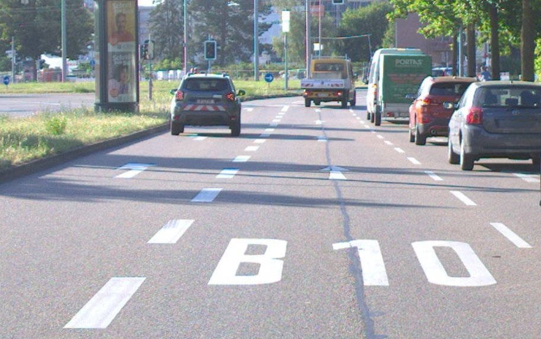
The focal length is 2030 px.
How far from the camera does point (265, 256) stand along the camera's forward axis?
16.6 meters

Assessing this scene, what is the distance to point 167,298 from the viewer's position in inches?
529

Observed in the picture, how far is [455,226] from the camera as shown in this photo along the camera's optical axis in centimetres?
1989

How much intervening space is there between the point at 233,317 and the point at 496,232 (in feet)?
23.1

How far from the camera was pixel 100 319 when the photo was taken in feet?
40.6

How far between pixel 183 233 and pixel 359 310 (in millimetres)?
5890

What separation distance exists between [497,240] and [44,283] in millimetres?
5393

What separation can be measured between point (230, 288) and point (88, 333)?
8.25ft

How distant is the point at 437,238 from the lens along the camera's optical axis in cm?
1861

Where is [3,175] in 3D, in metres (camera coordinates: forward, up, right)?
(26.53, -0.08, -3.46)

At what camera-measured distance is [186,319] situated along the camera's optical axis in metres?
12.3

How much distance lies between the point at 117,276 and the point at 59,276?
422 mm

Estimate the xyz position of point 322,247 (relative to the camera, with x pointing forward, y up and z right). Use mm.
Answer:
(17471, -659, 441)

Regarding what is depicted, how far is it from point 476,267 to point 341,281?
157 centimetres

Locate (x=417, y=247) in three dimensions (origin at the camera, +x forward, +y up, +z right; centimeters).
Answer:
(1757, -66, 127)

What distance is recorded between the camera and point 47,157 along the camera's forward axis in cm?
3149

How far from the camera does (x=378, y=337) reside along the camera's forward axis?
11613mm

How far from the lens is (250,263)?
15.9 m
